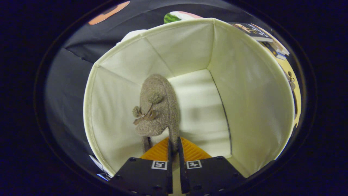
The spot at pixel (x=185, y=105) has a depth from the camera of 8 inches.
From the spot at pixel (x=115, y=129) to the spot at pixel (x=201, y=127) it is 7 inches.
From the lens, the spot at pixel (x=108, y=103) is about 4 inches away.
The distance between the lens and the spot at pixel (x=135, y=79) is 7 inches.
